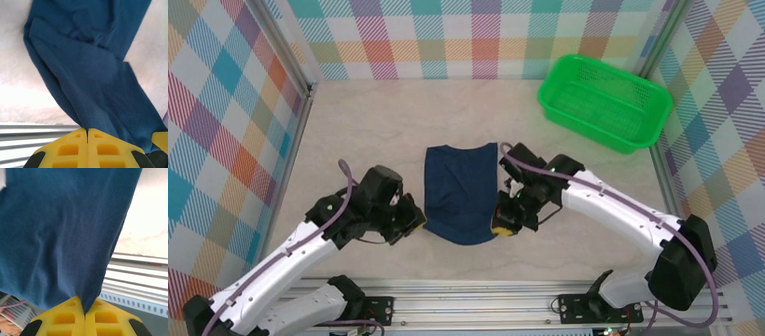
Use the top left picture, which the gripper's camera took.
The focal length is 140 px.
What depth does the camera see the surface at (102, 21) at? Answer: 24.4 cm
Please compute the straight-line distance between the surface at (125, 47) and the t-shirt located at (95, 67). Answer: 9.4 cm
What's the straight distance from the surface at (56, 123) over to the surface at (26, 89)? Answer: 9.9 cm
Which sits further from the lens, the surface at (31, 58) or the t-shirt located at (95, 67)? Answer: The t-shirt located at (95, 67)
depth from camera for the surface at (56, 123) Answer: 27.7 cm
